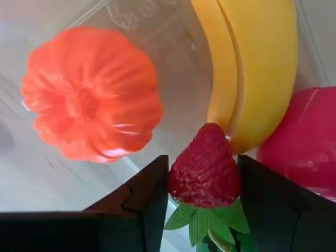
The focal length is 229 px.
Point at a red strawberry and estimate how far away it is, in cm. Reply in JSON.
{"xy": [204, 174], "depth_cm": 8.3}
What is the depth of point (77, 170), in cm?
13.3
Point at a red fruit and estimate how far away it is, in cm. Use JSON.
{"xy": [335, 151], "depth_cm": 8.2}
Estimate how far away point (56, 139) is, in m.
0.083
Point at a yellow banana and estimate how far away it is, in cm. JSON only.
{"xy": [255, 62], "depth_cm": 7.4}
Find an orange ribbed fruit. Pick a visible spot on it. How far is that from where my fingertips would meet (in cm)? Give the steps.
Where the fingertips would meet: pixel (207, 167), depth ≈ 11.0 cm
Orange ribbed fruit: pixel (89, 93), depth ≈ 7.7 cm
Ahead = object depth - fingertip depth = 7.7 - 11.0 = -3.3 cm
Right of the fingertips ≈ -4.3 cm
Down from the fingertips ≈ -3.0 cm
Distance = sqrt(ahead^2 + right^2 + down^2) = sqrt((-3.3)^2 + (-4.3)^2 + (-3.0)^2) = 6.2 cm
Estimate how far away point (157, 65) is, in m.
0.105
